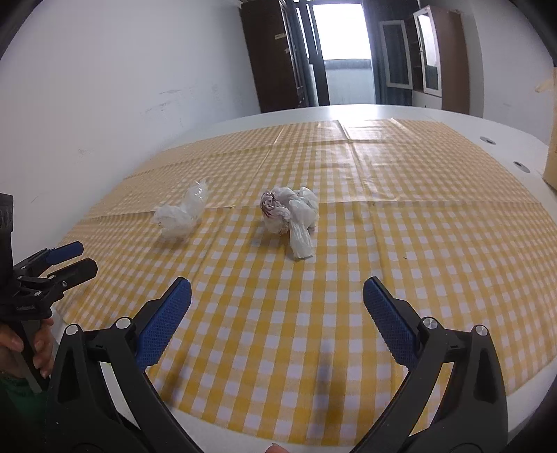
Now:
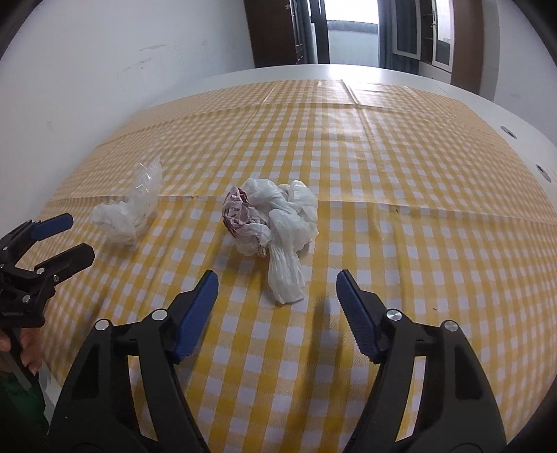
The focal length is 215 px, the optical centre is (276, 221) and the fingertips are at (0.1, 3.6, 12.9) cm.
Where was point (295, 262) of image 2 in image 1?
[306, 232]
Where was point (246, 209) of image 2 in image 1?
[274, 202]
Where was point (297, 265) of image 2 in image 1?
[307, 234]
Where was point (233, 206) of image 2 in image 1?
[267, 199]
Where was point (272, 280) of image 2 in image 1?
[292, 241]
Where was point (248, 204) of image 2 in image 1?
[275, 199]
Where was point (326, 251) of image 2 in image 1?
[326, 230]
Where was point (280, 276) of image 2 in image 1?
[297, 238]
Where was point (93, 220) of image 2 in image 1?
[157, 216]
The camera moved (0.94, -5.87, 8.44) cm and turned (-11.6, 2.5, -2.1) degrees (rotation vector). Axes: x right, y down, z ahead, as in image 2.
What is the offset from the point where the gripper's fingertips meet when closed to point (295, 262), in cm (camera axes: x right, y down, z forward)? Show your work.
In image 1: (306, 232)
Lens distortion: small
With the camera's turn undone = (306, 232) rotated by (11.6, -2.5, 2.1) degrees = (297, 189)
Parallax in y = 189 - 262 = -73 px
Pixels from centre = 189 - 221 = -32 px
Depth = (focal length * move down - pixels from centre * move ahead) / parallax = (215 * (-5.87) - (-32) * 8.44) / (-73) = (-1262.05 - (-270.08)) / (-73) = -991.97 / (-73) = 13.6 cm
Right of the camera = (x - centre x) * depth / focal length = (295 - 276) * 13.6 / 215 = 1.2 cm
Down from the camera = (y - centre y) * depth / focal length = (262 - 221) * 13.6 / 215 = 2.6 cm
Offset = (right, down, depth) - fingertips = (1.2, 2.6, 13.6) - (0.1, 3.6, 12.9) = (1.1, -1.0, 0.7) cm
Would closing now pinch that exact spot? maybe
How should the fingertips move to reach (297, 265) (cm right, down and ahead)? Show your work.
In image 1: (307, 234)
Lens distortion: small
With the camera's turn undone = (307, 234) rotated by (11.6, -2.5, 2.1) degrees = (298, 191)
Parallax in y = 191 - 265 = -74 px
Pixels from centre = 191 - 221 = -30 px
Depth = (focal length * move down - pixels from centre * move ahead) / parallax = (215 * (-5.87) - (-30) * 8.44) / (-74) = (-1262.05 - (-253.2)) / (-74) = -1008.85 / (-74) = 13.6 cm
Right of the camera = (x - centre x) * depth / focal length = (297 - 276) * 13.6 / 215 = 1.3 cm
Down from the camera = (y - centre y) * depth / focal length = (265 - 221) * 13.6 / 215 = 2.8 cm
Offset = (right, down, depth) - fingertips = (1.3, 2.8, 13.6) - (0.1, 3.6, 12.9) = (1.2, -0.8, 0.7) cm
Would closing now pinch that exact spot? maybe
